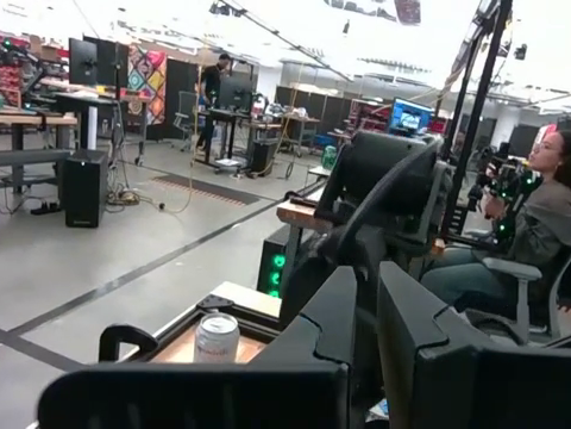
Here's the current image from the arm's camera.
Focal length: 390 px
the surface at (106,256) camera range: 295.9 cm
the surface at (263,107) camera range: 578.0 cm
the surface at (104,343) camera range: 67.9 cm
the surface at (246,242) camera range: 364.9 cm
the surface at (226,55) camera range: 557.3 cm
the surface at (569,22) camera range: 399.4 cm
